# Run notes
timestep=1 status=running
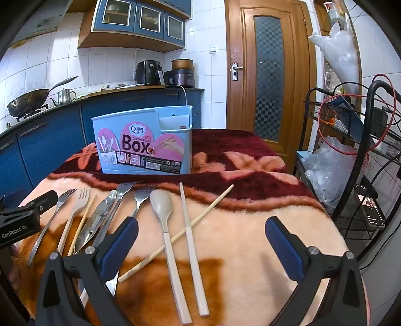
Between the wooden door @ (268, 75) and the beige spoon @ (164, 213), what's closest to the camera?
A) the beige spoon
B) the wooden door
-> A
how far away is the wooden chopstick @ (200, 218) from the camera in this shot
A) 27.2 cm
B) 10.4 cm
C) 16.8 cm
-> C
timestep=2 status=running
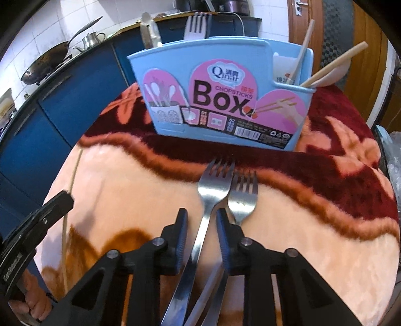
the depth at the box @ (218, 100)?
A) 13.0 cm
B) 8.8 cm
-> A
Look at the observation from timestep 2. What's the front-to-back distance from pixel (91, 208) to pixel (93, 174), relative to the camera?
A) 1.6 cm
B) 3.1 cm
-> B
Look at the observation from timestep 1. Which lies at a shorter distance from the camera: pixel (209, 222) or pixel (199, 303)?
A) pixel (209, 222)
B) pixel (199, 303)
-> B
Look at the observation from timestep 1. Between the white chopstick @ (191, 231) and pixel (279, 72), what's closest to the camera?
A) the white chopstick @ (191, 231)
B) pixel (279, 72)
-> A
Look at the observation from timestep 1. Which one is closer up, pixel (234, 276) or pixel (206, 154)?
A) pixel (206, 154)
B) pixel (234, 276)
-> B
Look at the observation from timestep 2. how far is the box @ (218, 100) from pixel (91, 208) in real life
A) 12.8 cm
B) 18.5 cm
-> B
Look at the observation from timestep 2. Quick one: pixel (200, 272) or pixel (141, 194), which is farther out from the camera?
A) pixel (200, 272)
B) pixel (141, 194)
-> B
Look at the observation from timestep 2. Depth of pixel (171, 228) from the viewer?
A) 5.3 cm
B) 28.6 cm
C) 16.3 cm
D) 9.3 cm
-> D
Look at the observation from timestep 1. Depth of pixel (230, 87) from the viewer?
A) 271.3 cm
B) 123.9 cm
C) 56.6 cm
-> B
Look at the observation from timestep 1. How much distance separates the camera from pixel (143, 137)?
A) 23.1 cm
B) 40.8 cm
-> A
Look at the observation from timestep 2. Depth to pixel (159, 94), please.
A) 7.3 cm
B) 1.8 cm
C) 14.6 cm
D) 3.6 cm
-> C
